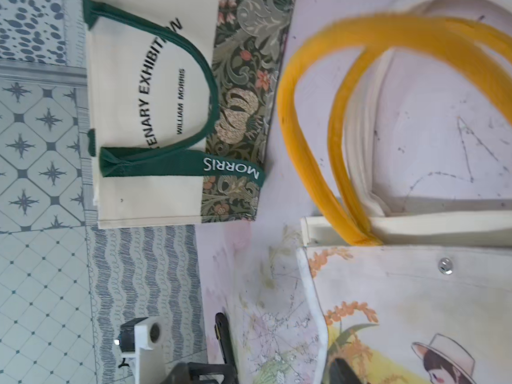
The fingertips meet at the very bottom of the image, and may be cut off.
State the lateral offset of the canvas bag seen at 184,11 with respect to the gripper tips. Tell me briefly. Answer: Should be 9.0 cm left.
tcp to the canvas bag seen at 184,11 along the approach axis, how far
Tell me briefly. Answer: Estimated 35.9 cm.
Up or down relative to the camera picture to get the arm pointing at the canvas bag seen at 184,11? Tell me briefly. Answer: Shift up.
